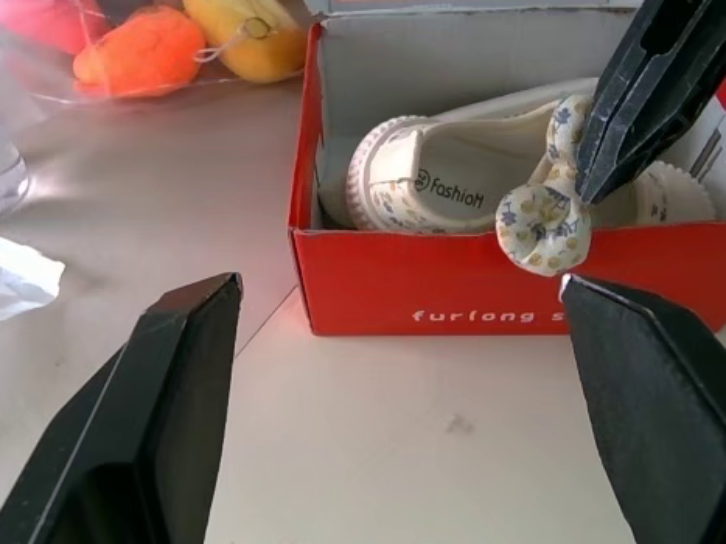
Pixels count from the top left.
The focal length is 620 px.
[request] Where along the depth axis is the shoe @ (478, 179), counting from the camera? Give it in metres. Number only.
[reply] 0.246
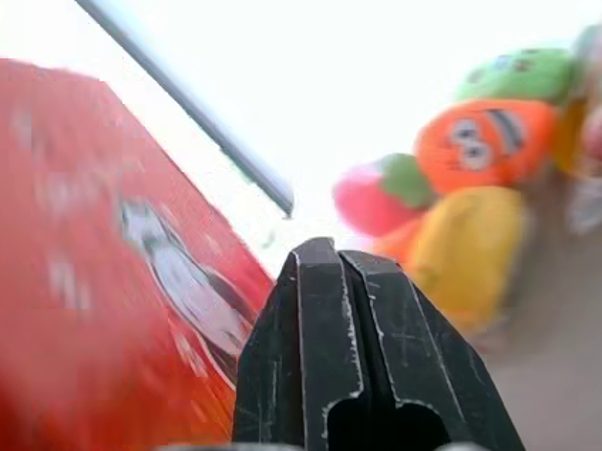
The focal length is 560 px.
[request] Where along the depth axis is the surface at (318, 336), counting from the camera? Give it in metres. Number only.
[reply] 0.068
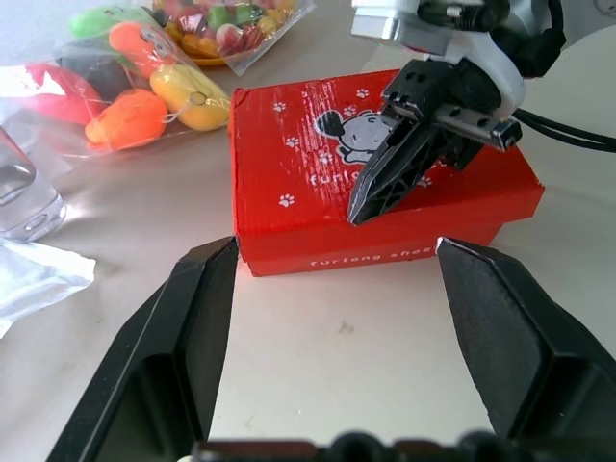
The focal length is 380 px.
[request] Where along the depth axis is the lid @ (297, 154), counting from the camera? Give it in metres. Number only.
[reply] 0.261
